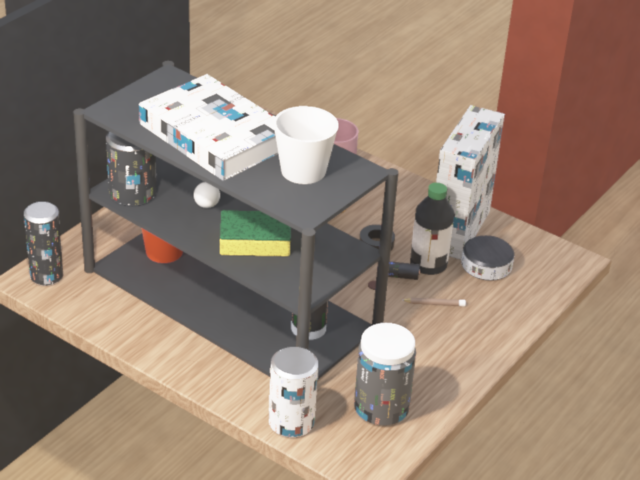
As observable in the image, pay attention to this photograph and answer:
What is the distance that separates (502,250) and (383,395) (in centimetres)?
44.2

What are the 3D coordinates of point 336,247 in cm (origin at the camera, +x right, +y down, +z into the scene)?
(2.5, 1.1, 214.2)

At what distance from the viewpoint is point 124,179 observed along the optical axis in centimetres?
216.4

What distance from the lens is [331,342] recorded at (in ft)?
7.20

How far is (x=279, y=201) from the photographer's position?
1.98 m

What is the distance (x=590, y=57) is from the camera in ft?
10.49

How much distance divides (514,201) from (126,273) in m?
1.30

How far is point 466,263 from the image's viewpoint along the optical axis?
2.35m

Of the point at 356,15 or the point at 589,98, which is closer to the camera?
the point at 589,98

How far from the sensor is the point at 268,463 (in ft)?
9.48

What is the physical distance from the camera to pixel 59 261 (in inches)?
89.13

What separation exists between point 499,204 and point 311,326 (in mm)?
1286

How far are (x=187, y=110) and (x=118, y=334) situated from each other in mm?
373

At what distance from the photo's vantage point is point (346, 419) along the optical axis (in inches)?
81.68

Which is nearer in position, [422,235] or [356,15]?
[422,235]

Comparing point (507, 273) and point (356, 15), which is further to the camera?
point (356, 15)

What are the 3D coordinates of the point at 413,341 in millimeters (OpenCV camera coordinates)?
(132, 144, 2014)
